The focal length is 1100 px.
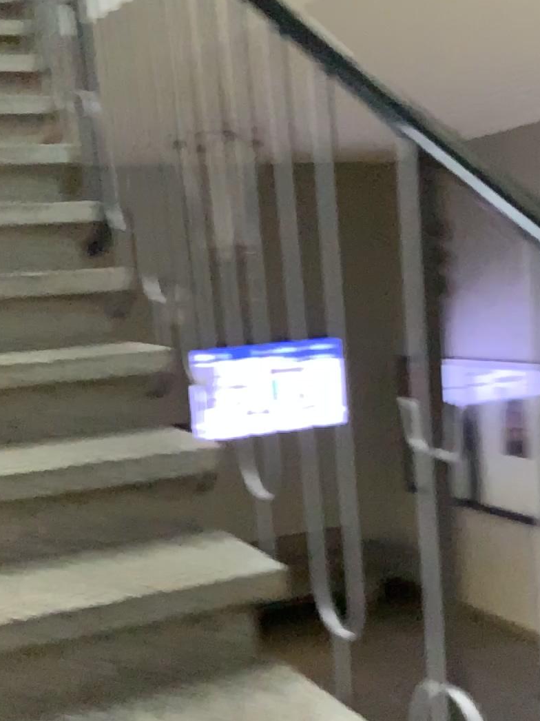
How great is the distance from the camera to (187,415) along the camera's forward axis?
6.27 feet

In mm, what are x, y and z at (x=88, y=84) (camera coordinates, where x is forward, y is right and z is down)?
(2886, -454, -690)

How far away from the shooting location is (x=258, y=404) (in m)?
1.75

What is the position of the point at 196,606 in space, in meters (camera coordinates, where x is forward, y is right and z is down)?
(1.67, -0.11, 0.38)

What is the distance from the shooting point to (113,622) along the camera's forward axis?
163 cm

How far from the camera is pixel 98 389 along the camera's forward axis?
2.23m

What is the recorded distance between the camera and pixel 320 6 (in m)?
3.75

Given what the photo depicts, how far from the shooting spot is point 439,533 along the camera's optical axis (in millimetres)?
1288

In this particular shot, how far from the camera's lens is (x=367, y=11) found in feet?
12.5

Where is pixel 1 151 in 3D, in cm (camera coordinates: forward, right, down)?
(301, -70, -54)

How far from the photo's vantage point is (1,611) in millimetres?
1589

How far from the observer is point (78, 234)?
272 cm

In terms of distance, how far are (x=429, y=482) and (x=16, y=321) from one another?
1.40m
